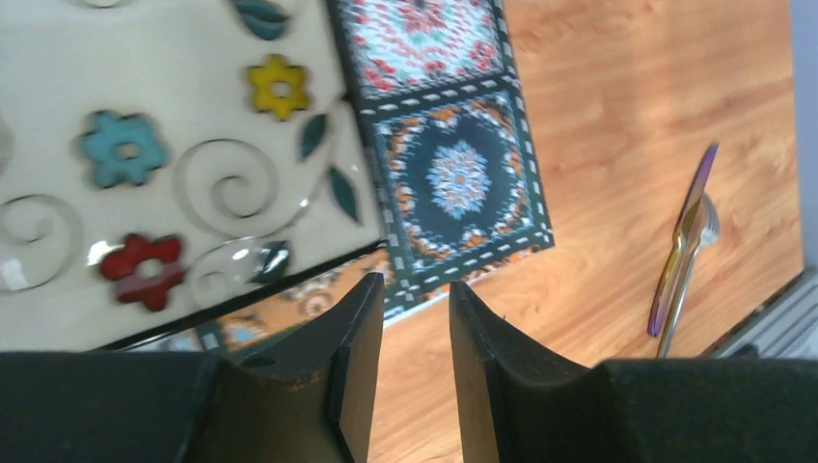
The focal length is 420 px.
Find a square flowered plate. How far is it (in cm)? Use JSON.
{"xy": [185, 182], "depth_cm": 20.7}
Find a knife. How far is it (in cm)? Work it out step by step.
Pixel: (668, 279)
Endpoints: (650, 334), (713, 143)
Size in the image = √((713 − 650)² + (334 − 143)²) = 201 px
Real size ≈ 21.3 cm
Distance = focal length × real size ÷ size in the image = 420 × 21.3 ÷ 201 = 44.5 cm
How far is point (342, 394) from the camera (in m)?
0.071
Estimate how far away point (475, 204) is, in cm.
29.9
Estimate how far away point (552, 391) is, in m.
0.042
